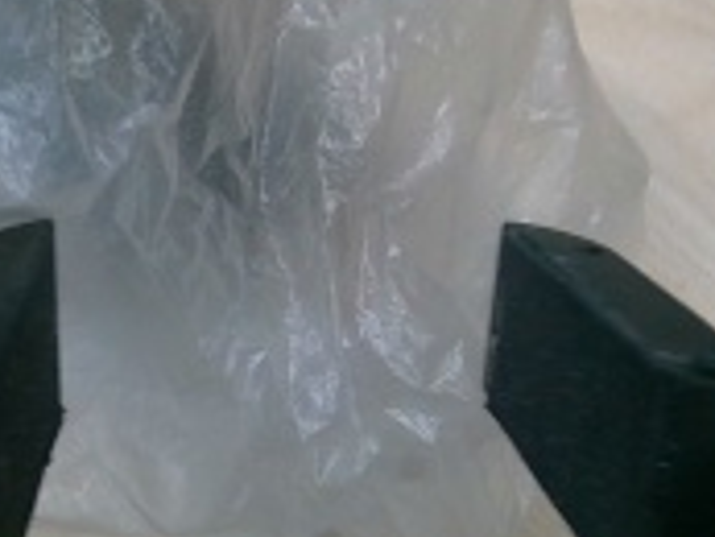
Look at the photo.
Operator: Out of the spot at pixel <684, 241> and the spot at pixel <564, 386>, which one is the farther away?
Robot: The spot at pixel <684, 241>
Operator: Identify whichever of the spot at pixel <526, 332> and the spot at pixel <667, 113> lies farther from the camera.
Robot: The spot at pixel <667, 113>
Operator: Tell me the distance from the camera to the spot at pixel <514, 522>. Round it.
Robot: 20 cm
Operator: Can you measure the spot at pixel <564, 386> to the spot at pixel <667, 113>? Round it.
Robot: 15 cm
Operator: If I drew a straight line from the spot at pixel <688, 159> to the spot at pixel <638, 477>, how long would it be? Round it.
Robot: 16 cm
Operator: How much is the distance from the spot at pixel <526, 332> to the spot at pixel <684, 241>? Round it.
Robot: 13 cm
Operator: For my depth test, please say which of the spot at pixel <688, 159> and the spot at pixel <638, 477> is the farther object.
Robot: The spot at pixel <688, 159>
